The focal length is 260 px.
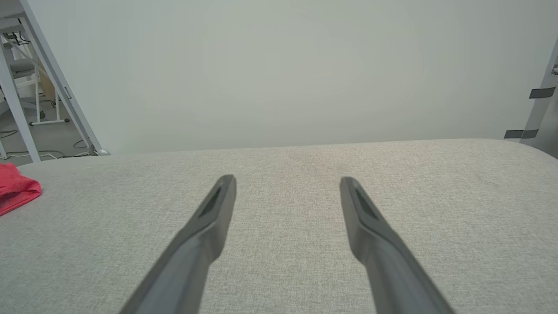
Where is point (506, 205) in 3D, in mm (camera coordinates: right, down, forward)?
(255, 55, 282)

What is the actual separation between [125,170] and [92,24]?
452 mm

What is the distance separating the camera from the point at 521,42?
48.1cm

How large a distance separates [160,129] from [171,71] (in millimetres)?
191

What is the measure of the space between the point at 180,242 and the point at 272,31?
573 mm

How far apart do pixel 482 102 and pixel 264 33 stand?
49.7 centimetres

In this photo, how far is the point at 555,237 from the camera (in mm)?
240

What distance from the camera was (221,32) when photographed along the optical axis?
1.921ft

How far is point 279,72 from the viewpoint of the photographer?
608 millimetres

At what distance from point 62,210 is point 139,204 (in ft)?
0.39

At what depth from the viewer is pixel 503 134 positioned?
57.9cm

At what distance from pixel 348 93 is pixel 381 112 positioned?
91mm

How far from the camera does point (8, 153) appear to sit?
168.9cm

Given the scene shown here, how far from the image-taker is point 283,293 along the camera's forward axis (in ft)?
0.72

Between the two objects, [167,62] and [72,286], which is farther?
[167,62]

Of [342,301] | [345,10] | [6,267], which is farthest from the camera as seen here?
[345,10]

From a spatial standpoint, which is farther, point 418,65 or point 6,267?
point 418,65

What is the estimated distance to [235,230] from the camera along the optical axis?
28.6cm

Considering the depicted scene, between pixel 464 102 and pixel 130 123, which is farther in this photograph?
pixel 130 123

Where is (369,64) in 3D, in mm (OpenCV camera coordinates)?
(196, -199, 560)

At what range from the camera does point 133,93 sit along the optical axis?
0.72 metres

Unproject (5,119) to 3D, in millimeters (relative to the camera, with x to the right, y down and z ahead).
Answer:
(-2548, -347, 2297)

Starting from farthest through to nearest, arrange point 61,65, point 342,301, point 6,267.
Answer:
point 61,65, point 6,267, point 342,301
